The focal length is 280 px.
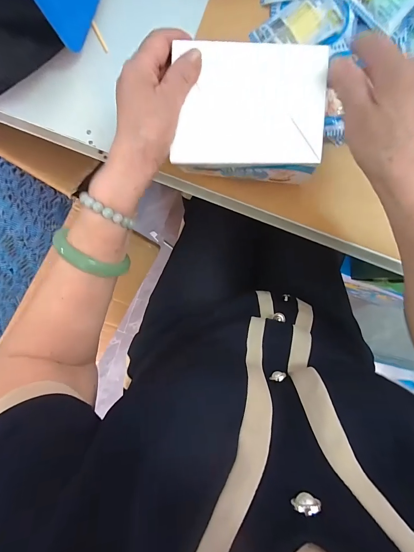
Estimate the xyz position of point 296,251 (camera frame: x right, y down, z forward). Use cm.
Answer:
(15.5, -4.3, 49.2)

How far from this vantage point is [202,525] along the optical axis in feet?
0.533

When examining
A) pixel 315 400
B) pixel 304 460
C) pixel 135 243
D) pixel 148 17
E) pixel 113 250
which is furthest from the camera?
pixel 135 243

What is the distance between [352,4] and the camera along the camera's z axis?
33.1 centimetres

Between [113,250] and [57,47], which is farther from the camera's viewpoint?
[57,47]

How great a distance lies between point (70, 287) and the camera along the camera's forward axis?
10.61 inches

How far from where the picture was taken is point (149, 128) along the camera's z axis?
9.45 inches

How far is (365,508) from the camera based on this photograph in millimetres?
171

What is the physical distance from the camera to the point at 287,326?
1.238 ft

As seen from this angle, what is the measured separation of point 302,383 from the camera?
0.869 ft

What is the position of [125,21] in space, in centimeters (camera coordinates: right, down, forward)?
(-10.3, -32.1, 35.9)

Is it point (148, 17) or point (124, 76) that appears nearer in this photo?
point (124, 76)

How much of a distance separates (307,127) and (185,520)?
309 mm

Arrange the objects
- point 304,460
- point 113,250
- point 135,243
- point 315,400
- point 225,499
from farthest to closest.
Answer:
point 135,243
point 113,250
point 315,400
point 304,460
point 225,499

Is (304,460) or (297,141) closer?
(304,460)

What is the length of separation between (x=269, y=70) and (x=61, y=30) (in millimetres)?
240

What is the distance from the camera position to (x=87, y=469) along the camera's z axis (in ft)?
0.611

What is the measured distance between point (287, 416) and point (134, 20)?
1.584 ft

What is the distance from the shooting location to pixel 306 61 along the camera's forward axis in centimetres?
26.0

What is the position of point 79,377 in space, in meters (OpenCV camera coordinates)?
(-0.131, 0.104, 0.291)

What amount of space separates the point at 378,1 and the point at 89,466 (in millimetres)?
534

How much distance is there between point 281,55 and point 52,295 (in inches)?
12.17

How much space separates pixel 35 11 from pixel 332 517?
50.3cm
